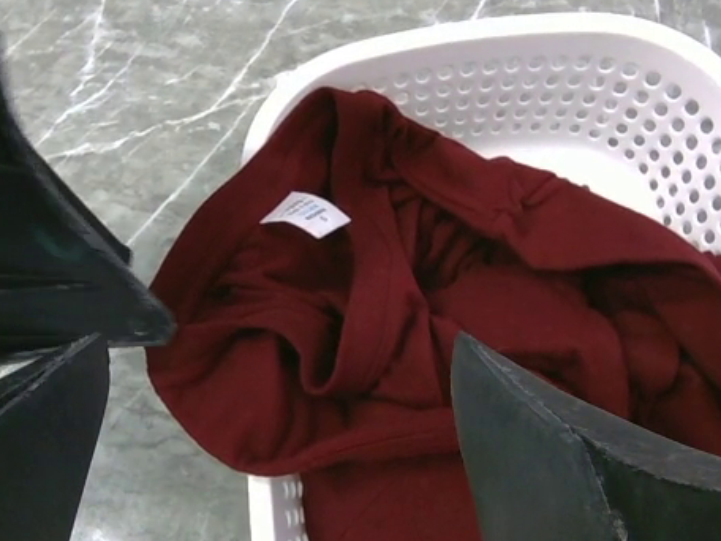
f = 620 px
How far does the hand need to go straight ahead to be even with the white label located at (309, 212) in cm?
11.8 centimeters

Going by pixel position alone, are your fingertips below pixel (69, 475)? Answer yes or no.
No

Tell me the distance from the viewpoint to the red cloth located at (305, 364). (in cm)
24.9 centimeters

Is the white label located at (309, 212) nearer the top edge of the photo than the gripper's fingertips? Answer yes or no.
Yes

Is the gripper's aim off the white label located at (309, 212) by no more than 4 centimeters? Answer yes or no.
No

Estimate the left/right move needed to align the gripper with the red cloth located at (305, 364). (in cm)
Right by 0.8 centimeters

